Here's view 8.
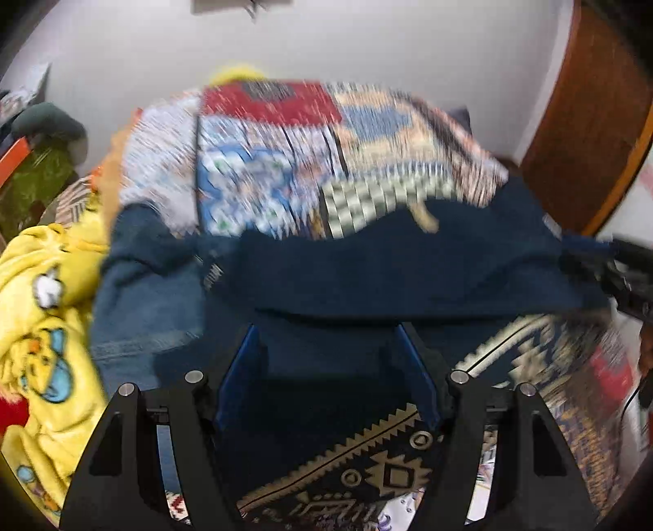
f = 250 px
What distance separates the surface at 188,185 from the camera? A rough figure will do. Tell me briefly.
It's 10 inches away.
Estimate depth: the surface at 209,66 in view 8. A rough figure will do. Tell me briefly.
The camera is 28 inches from the surface at 209,66 in view 8.
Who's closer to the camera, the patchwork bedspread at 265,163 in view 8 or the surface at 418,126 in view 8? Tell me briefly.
The patchwork bedspread at 265,163 in view 8 is nearer the lens.
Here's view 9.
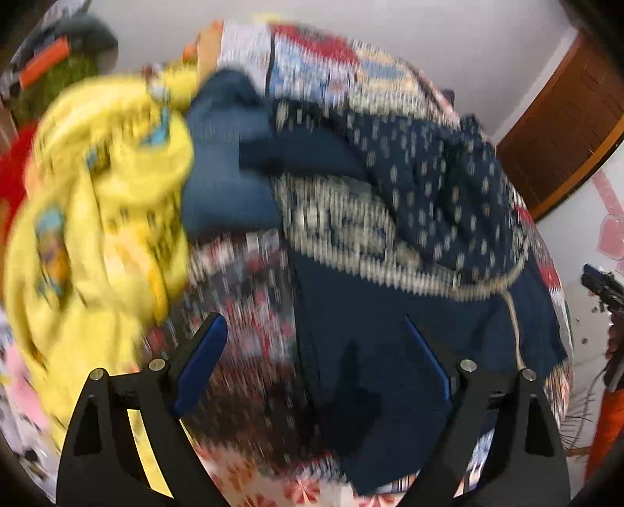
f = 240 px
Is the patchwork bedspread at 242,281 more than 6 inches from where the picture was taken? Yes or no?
Yes
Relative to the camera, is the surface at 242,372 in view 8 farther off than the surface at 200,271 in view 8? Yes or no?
No
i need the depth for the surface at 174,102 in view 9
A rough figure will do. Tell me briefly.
Approximately 9 inches.
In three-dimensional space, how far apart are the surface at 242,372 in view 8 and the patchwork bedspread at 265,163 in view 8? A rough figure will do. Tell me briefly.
About 11 inches apart.
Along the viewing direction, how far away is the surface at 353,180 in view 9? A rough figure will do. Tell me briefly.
Its depth is about 10 inches.
